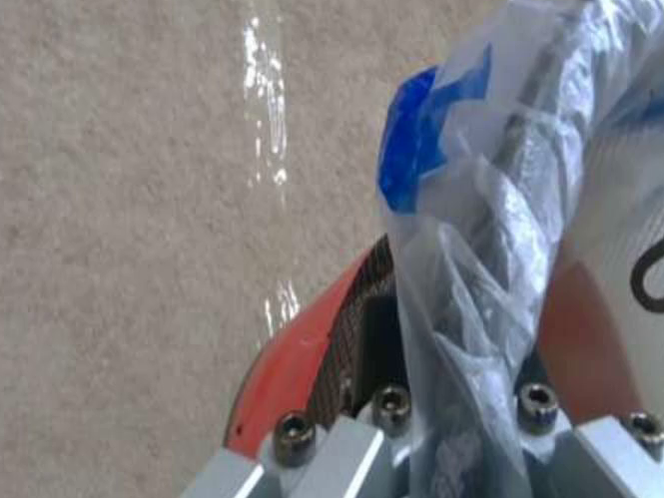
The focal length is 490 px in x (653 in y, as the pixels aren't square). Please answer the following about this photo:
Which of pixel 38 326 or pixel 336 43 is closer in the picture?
pixel 38 326

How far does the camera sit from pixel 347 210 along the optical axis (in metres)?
0.501

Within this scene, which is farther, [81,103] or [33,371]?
[81,103]

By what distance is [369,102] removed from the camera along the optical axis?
54.9 centimetres

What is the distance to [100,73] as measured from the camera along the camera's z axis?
44.7cm

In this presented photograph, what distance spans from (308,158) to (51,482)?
0.965ft

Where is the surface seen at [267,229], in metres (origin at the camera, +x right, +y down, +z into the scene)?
(-0.058, -0.014, 0.462)

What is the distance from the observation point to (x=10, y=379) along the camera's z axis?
36.1 centimetres

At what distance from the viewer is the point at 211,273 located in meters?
0.432

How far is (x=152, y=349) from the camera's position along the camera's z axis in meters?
0.398

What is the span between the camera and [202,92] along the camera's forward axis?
0.477 meters

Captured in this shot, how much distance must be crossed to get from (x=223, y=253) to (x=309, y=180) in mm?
104

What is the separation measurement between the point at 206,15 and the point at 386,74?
19.8 cm

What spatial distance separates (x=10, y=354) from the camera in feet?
1.200

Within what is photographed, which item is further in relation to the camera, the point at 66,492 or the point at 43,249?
the point at 43,249

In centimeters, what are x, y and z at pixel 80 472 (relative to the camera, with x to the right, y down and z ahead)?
(-17.7, 11.9, 35.9)

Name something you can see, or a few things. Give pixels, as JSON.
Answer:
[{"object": "bunched bag liner", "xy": [467, 258]}]

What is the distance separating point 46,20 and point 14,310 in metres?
0.190
